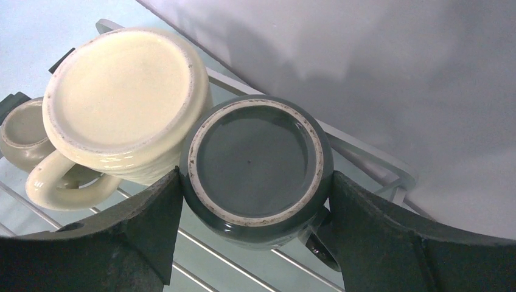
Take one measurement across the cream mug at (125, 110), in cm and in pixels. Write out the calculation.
Real size ≈ 12.8 cm
Edge pixels: (108, 195), (143, 28)
Size in pixels = √((143 - 108)² + (195 - 28)²) = 171 px
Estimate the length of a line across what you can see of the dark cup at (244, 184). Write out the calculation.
Real size ≈ 7.0 cm
Edge pixels: (184, 187), (331, 180)
Size in pixels = √((331 - 184)² + (187 - 180)²) = 147 px
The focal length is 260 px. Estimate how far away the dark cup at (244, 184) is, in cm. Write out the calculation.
Depth = focal length · real size / size in pixels = 260 · 7.0 / 147 = 12.4 cm
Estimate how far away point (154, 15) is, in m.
0.360
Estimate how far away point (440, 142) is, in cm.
18.5
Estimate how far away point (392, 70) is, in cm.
17.0
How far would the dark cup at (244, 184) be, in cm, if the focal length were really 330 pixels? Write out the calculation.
Depth = focal length · real size / size in pixels = 330 · 7.0 / 147 = 15.7 cm
